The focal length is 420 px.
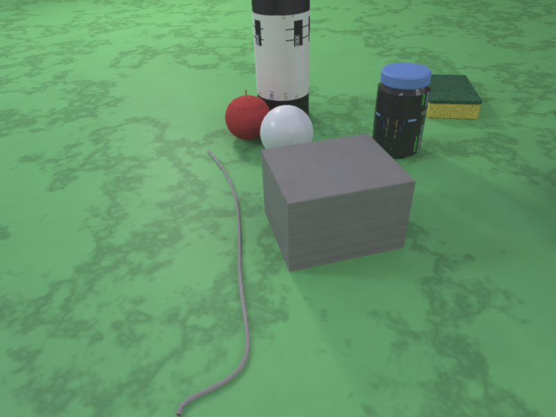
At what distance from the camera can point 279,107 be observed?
0.51 meters

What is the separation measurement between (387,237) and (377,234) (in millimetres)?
12

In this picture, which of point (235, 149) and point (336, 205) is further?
point (235, 149)

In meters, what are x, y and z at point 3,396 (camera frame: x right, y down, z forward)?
(-0.186, 0.127, 0.287)

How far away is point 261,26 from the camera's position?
0.54 metres

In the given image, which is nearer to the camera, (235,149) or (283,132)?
(283,132)

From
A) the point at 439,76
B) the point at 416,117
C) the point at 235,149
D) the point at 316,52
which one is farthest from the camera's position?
the point at 316,52

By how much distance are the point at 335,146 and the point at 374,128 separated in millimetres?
144

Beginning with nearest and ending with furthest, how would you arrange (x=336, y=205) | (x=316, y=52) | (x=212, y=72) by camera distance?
(x=336, y=205), (x=212, y=72), (x=316, y=52)

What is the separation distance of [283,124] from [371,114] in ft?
0.67

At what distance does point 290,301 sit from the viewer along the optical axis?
347mm

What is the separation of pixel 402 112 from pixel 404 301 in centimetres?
23.9

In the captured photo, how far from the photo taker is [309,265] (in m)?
0.38

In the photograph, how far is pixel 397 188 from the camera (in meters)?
0.35

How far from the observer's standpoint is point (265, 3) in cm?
52.2

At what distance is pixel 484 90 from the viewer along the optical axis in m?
0.70

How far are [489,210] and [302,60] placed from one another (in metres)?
0.30

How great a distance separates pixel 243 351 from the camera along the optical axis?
31.0cm

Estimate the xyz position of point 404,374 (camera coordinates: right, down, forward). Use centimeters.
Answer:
(8.7, 11.4, 29.1)

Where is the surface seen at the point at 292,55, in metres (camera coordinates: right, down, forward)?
(0.019, -0.201, 0.556)

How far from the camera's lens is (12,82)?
0.81 metres

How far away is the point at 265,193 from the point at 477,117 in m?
0.37

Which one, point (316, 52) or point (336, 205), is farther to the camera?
point (316, 52)
